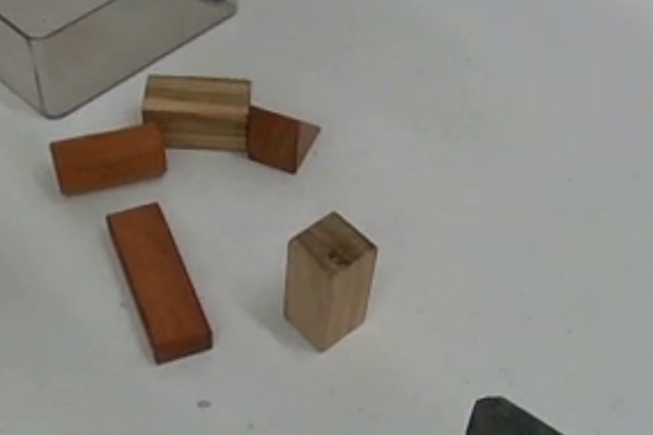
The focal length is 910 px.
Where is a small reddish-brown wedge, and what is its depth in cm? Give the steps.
Pixel: (281, 139)
Edge pixels: (247, 131), (308, 151)
Span in the image = sqrt((308 - 247)^2 + (151 - 131)^2) = 64 px
Real span ≈ 3.6 cm
Distance = focal length * real span / span in the image = 910 * 3.6 / 64 = 51.2 cm
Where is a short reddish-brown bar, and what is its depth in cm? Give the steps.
Pixel: (106, 159)
Edge pixels: (56, 170), (164, 148)
Span in the image = sqrt((164 - 56)^2 + (170 - 148)^2) = 110 px
Real span ≈ 5.9 cm
Distance = focal length * real span / span in the image = 910 * 5.9 / 110 = 48.8 cm
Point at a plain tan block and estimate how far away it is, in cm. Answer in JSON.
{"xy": [329, 279], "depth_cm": 40.0}
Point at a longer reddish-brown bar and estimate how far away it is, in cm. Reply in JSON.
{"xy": [157, 281], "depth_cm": 45.1}
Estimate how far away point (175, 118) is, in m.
0.50
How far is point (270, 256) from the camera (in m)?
0.48
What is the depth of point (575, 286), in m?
0.47
